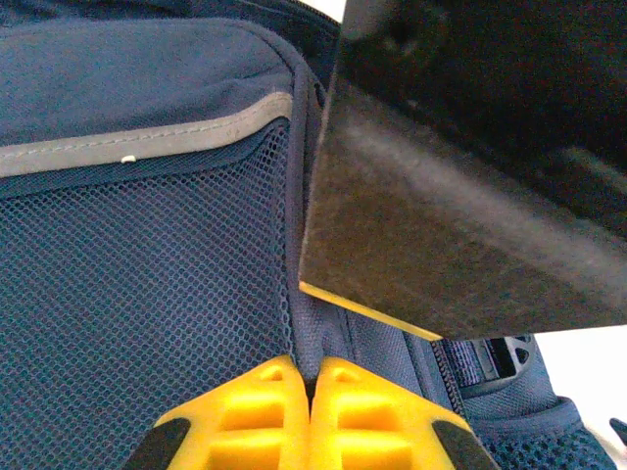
Measured from the camera, the point at column 309, row 32 is 5.8 in away.
Along the depth axis, the point at column 200, row 239 lies beyond the point at column 388, row 142 by 3.4 in.
In camera coordinates, the point at column 20, row 205 has a depth of 5.3 in.
From where the picture was taken, the point at column 101, row 81 is about 5.3 in away.
From where the picture was taken, the point at column 88, row 120 is about 5.2 in away.
The actual distance between the point at column 20, row 205 and the point at column 388, row 142 is close to 5.7 in.
The camera's distance to the point at column 433, row 255 comes out to 2.3 in.
